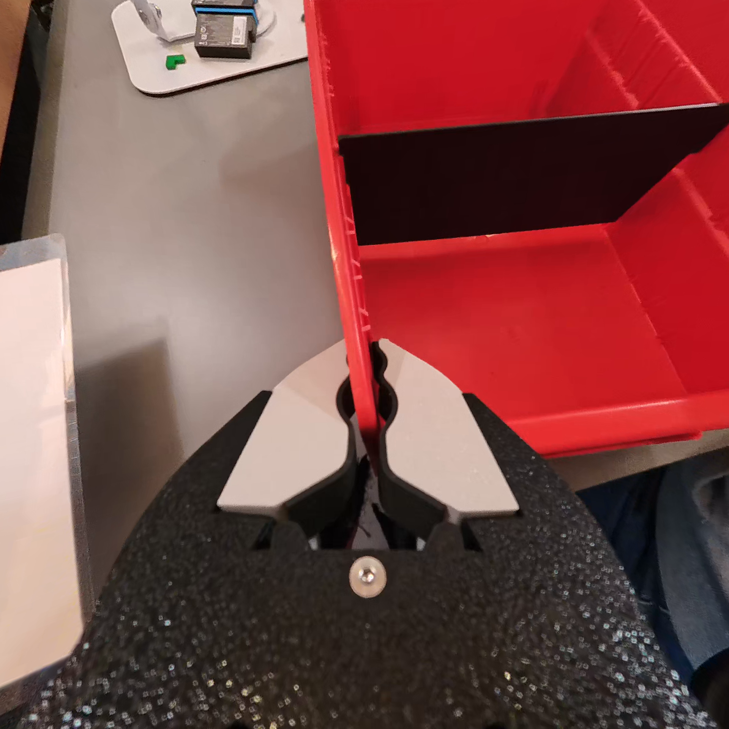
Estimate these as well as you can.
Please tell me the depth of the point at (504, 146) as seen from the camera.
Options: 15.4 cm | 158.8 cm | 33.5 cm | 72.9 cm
15.4 cm
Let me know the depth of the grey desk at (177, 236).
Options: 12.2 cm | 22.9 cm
22.9 cm
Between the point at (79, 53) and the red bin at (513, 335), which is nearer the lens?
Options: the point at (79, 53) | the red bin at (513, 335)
the red bin at (513, 335)
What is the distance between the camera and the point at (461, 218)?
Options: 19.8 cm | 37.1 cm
19.8 cm
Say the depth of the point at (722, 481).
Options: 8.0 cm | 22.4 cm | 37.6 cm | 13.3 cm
22.4 cm
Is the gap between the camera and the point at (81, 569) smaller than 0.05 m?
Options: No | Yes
No
